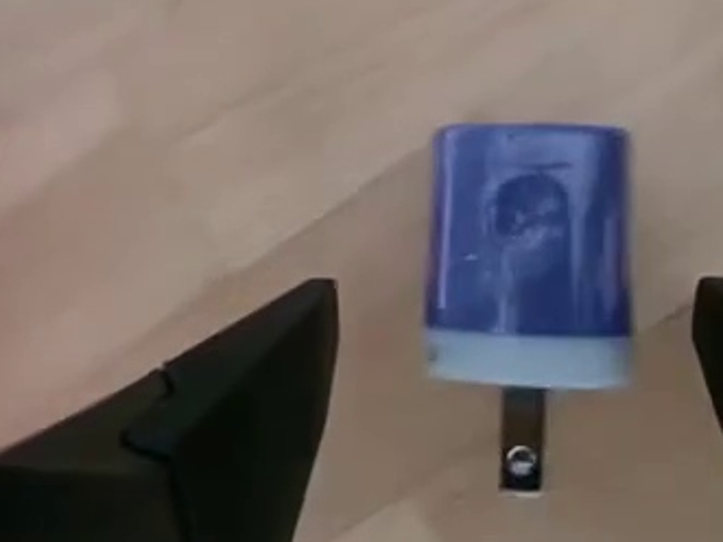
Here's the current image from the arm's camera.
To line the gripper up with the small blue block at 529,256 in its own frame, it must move 1.5 cm up.
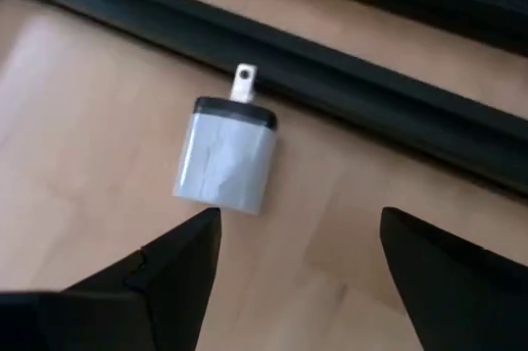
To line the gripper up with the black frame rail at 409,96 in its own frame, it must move 3.7 cm up.
